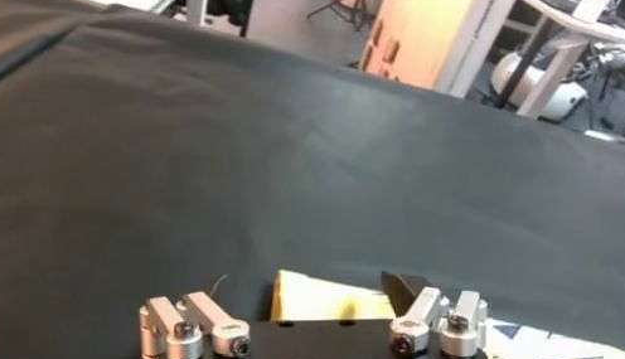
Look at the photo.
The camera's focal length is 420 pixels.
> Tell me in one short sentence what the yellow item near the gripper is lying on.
The yellow item is lying on the dark-covered surface.
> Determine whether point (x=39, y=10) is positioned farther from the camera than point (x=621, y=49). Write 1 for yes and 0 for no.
0
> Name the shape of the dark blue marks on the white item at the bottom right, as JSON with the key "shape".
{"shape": "triangle"}
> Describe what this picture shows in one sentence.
A gripper with silver metal fingers is over a large dark-covered surface, with a yellow item and a white patterned item close to it and a cluttered room in the background.
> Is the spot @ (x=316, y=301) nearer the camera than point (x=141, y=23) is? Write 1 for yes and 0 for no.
1
